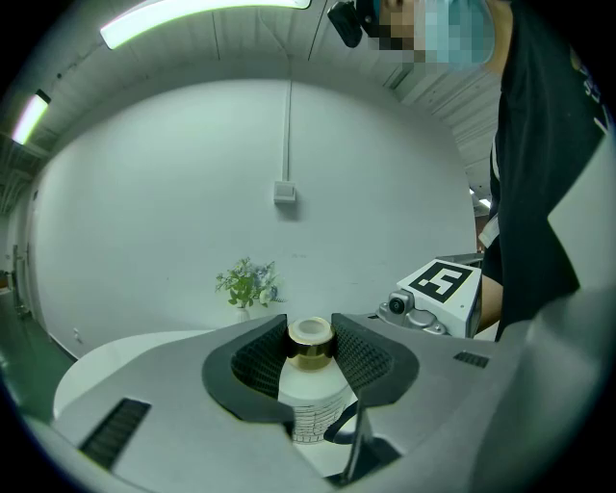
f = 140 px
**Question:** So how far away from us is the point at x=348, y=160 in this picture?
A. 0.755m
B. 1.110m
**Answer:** A

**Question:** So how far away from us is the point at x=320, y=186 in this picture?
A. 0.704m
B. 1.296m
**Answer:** A

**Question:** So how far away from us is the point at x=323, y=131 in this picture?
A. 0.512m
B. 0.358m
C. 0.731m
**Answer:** C

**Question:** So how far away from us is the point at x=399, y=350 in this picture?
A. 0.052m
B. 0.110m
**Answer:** A

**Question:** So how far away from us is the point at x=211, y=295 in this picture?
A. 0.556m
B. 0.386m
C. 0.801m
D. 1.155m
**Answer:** A

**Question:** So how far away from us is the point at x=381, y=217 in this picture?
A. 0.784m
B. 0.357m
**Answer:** A

